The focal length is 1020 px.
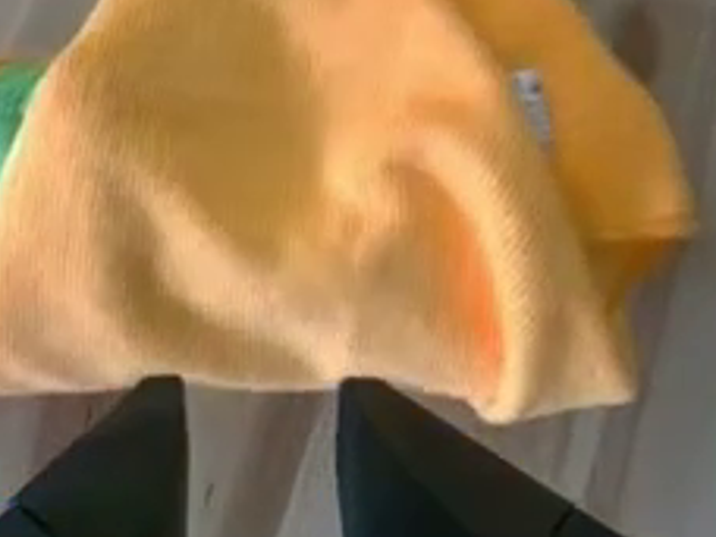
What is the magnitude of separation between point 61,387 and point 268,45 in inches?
4.59

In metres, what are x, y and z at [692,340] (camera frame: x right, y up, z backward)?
(0.105, -0.023, -0.351)

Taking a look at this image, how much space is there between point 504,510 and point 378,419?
2.0cm

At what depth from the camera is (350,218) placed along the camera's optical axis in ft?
0.909

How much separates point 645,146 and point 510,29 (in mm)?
48

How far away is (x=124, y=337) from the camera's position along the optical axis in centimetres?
27.9

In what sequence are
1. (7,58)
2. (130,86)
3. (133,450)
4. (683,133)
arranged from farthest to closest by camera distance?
(683,133), (7,58), (130,86), (133,450)

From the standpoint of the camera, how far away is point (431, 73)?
281mm

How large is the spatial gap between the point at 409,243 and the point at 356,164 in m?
0.026

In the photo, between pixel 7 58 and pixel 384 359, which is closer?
pixel 384 359

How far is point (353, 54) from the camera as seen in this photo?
0.288m

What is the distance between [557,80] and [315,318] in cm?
9.3

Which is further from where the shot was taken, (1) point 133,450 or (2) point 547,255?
(2) point 547,255

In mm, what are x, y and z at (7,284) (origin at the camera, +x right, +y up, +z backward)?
(-97, -4, -271)

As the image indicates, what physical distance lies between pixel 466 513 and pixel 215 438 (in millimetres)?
251

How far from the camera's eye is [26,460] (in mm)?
307

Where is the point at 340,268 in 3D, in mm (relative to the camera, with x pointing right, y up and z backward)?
(-6, 0, -276)

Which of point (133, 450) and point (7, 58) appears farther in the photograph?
point (7, 58)

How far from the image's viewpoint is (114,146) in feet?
0.876

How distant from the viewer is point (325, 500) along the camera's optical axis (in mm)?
323

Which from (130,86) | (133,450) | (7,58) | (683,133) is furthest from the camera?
(683,133)

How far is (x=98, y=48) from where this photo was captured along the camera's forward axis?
10.68 inches

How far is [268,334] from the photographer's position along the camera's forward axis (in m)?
0.285
